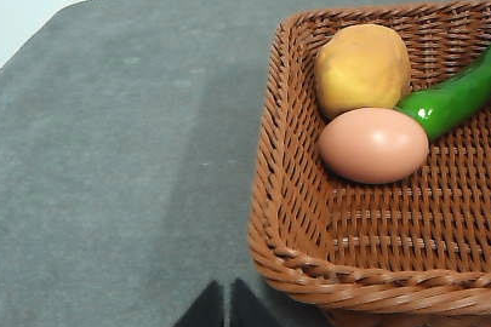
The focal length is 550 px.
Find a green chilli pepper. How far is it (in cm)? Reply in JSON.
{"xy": [473, 79], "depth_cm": 35.3}
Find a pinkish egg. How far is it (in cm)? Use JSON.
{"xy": [375, 145], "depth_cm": 29.7}
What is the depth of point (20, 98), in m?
0.493
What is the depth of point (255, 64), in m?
0.508
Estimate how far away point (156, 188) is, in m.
0.358
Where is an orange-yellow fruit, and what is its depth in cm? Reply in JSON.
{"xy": [363, 70], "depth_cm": 33.8}
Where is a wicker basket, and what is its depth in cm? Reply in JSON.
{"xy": [291, 224], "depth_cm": 24.8}
